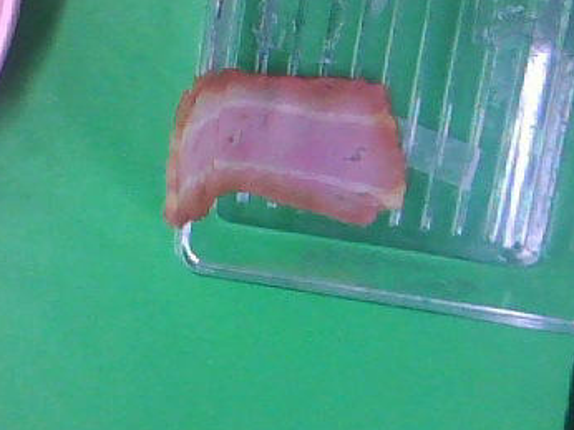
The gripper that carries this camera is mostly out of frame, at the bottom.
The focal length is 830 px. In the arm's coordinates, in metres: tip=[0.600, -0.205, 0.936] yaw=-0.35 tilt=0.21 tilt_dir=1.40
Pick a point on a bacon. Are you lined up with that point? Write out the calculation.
Bacon: at (301, 143)
Spot straight below the gripper: (240, 212)
Offset right in the picture ≈ 0.021 m
Offset up in the picture ≈ 0.026 m
Picture right, in the arm's axes = (cos(yaw), sin(yaw)) = (cos(-0.35), sin(-0.35)) = (0.939, -0.343)
Picture up, in the arm's axes = (-sin(yaw), cos(yaw)) = (0.343, 0.939)
Move = offset right × picture right + offset up × picture up = 0.021 × (0.939, -0.343) + 0.026 × (0.343, 0.939) = (0.029, 0.017) m
Goal = tip + move = (0.600, -0.205) + (0.029, 0.017) = (0.629, -0.188) m
Length of the move = √(0.029² + 0.017²) = 0.034 m
Lined up (within 0.02 m)? 0.034 ≥ 0.02, so no
